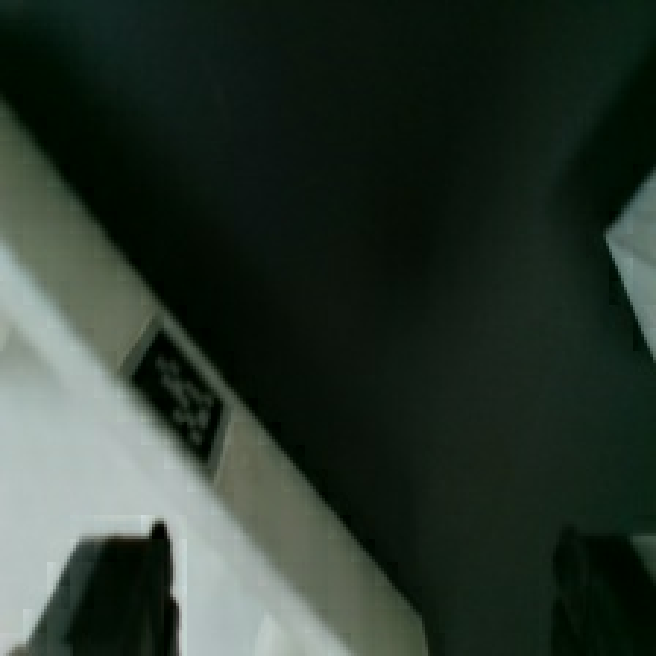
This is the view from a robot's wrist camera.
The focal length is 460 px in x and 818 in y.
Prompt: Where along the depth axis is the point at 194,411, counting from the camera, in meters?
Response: Approximately 0.113 m

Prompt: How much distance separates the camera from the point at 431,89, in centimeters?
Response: Approximately 11.9 cm

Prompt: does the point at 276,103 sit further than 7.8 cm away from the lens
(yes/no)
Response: Yes

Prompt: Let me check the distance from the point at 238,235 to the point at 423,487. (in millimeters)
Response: Approximately 67 mm

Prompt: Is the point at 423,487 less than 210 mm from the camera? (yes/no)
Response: Yes

